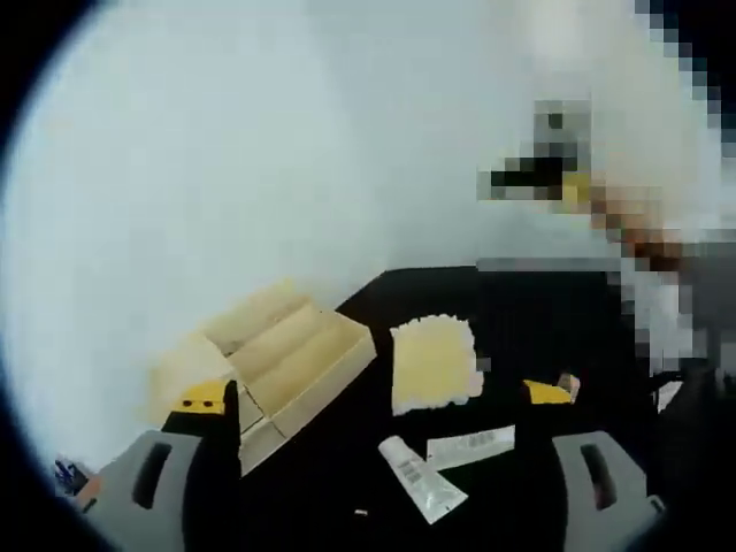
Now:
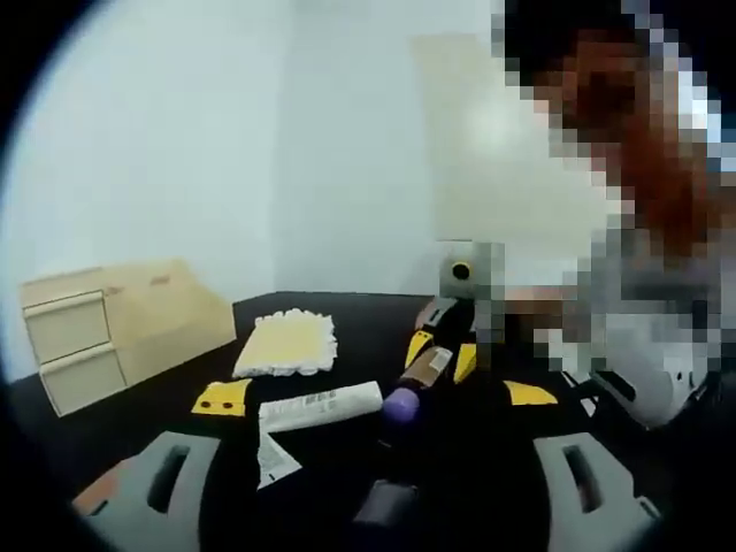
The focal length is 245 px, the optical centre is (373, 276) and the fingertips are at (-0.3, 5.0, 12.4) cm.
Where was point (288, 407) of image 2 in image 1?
[454, 448]
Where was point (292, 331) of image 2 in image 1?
[434, 346]
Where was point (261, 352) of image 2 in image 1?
[412, 383]
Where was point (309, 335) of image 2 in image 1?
[452, 350]
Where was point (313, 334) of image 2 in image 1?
[455, 348]
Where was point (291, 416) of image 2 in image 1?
[459, 457]
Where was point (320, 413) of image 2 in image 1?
[483, 454]
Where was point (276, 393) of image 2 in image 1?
[437, 428]
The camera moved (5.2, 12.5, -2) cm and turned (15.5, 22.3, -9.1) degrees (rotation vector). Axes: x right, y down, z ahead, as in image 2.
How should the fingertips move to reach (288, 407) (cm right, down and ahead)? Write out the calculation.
Match in image 1: (454, 448)
Lens distortion: too large to triangulate
Estimated depth ~ 18.0 cm
Right of the camera ~ -7.3 cm
Down from the camera ~ 11.3 cm
Offset = (right, down, depth) - fingertips = (-7.3, 11.3, 18.0) - (-0.3, 5.0, 12.4) = (-7.0, 6.3, 5.6) cm
Between the fingers? no
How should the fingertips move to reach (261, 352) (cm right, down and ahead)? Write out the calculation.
Match in image 1: (412, 383)
Lens distortion: noticeable, but triangulation still works here
Corrected for the turn = (412, 383) rotated by (-15.5, -22.3, 9.1) degrees = (285, 478)
Shift in y = 478 - 352 = 126 px
Pixels from centre = 478 - 276 = 202 px
Depth = (focal length * move down - pixels from centre * move ahead) / shift = (245 * 12.5 - 202 * (-2)) / 126 = (3062.5 - (-404)) / 126 = 3466.5 / 126 = 27.5 cm
Right of the camera ~ -14.1 cm
Down from the camera ~ 9.5 cm
Offset = (right, down, depth) - fingertips = (-14.1, 9.5, 27.5) - (-0.3, 5.0, 12.4) = (-13.8, 4.5, 15.1) cm
Between the fingers? no
